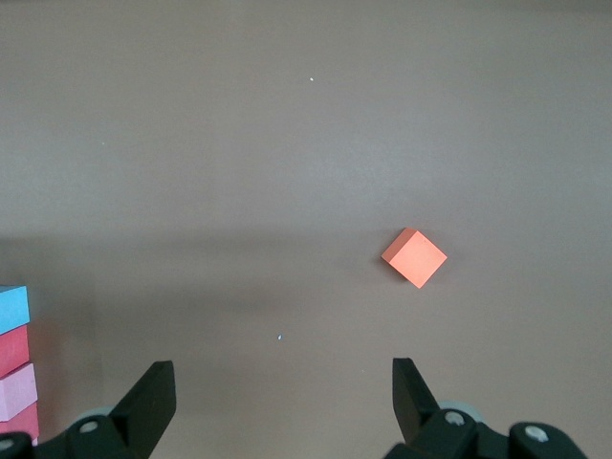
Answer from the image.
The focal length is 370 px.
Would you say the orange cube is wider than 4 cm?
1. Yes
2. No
1
